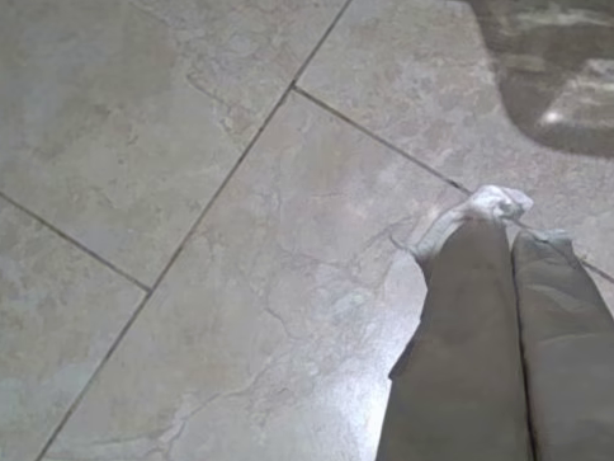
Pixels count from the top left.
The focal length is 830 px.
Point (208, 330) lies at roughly 67.1 cm from the camera.
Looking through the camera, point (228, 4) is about 72.8 cm away.
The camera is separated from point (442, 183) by 67.3 cm.
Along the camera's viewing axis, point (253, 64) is 71.5 cm out.
